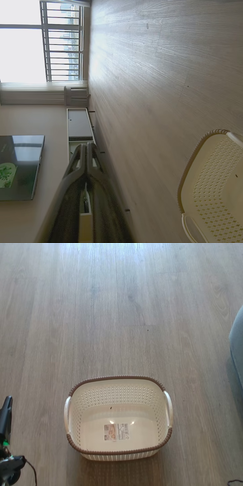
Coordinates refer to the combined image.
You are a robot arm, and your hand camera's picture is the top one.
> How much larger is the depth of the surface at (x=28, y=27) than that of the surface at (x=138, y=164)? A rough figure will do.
approximately 2.1m
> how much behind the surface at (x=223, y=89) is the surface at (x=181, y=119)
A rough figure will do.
approximately 0.2m
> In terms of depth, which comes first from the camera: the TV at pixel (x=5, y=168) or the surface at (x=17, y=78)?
the TV at pixel (x=5, y=168)
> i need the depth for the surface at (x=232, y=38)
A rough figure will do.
approximately 0.5m
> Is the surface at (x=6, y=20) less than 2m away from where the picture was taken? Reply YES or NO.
NO
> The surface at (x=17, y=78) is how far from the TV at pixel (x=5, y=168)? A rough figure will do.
approximately 2.8m
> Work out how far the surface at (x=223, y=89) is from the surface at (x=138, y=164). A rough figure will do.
approximately 0.8m
